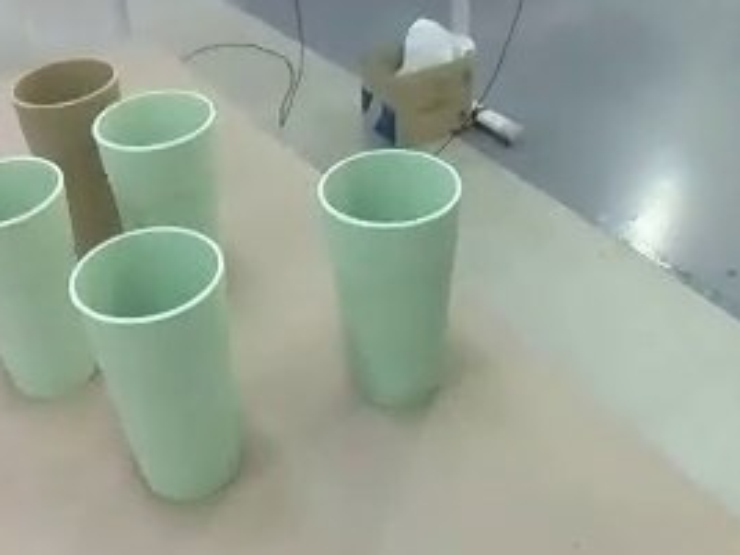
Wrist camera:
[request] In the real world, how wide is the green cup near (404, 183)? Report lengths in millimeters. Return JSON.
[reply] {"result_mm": 73}
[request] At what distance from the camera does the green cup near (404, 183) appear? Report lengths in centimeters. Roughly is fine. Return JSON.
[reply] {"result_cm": 63}
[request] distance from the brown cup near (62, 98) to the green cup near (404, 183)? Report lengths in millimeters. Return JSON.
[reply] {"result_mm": 339}
